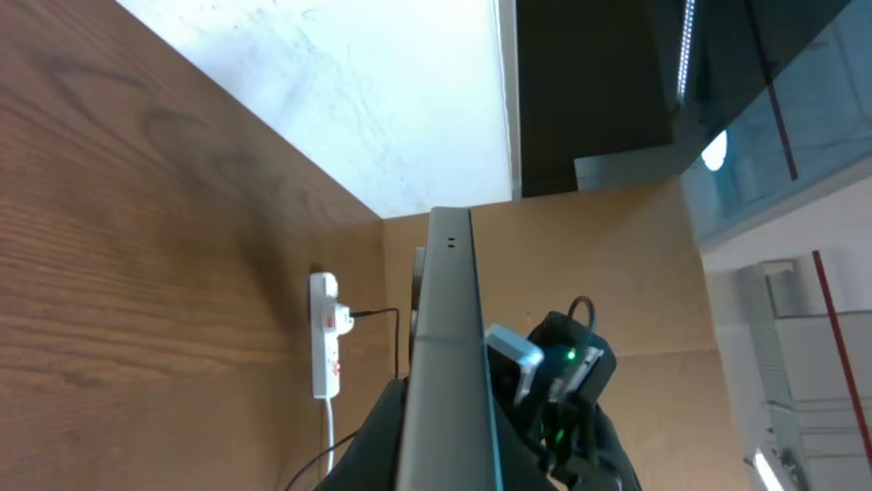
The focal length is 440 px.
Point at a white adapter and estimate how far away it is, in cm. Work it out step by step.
Location: (331, 321)
Endpoints: (331, 274), (331, 397)
Apparent size = 397 - 274 = 123 px
Actual size: about 20.4 cm
Depth = focal length * actual size / apparent size = 440 * 20.4 / 123 = 73.0 cm
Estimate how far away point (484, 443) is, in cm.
6.6
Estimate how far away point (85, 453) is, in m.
0.340
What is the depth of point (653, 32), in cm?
62.7
